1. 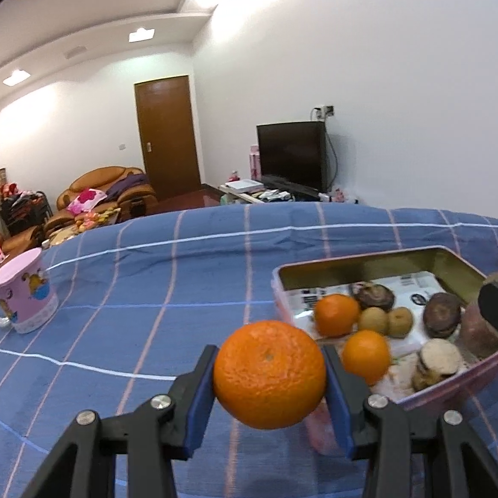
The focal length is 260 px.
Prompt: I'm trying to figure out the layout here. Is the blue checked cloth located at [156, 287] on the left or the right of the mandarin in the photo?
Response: Left.

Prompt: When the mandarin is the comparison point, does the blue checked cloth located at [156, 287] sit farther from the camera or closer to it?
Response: Farther.

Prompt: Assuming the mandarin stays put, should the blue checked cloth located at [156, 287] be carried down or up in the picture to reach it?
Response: Down.

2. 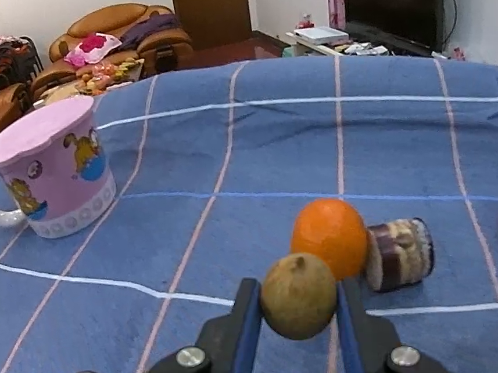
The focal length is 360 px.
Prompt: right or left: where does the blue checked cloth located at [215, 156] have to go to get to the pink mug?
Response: Left.

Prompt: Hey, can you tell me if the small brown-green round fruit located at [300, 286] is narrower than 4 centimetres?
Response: Yep.

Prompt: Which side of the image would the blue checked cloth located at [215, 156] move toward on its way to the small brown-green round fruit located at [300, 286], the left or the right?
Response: Right.

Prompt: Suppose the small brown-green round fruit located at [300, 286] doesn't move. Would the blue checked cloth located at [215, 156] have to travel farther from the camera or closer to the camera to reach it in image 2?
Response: Closer.

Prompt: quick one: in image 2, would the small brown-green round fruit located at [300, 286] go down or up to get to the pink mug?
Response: Up.

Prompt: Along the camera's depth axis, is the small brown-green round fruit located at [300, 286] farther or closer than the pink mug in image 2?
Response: Closer.

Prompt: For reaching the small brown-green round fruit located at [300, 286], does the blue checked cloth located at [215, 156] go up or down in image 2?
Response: Down.

